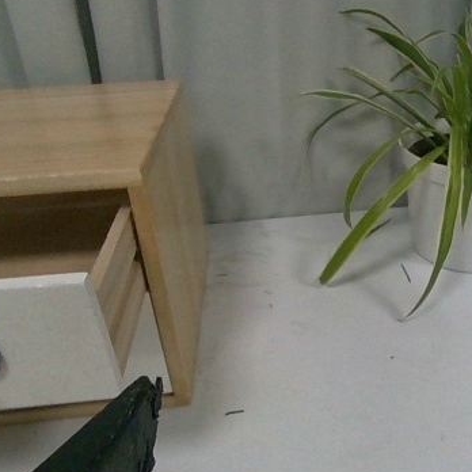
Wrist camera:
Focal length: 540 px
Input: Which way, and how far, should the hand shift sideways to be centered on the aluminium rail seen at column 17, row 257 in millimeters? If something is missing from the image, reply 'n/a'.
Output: n/a
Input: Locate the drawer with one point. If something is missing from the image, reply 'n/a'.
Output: column 26, row 339
